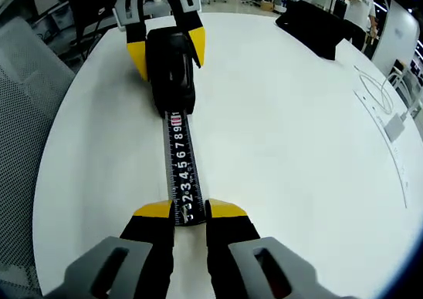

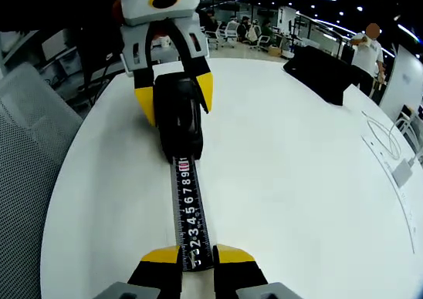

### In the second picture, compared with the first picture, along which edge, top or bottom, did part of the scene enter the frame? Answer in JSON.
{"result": "top"}

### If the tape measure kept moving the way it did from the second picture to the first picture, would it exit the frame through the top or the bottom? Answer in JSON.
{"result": "the top"}

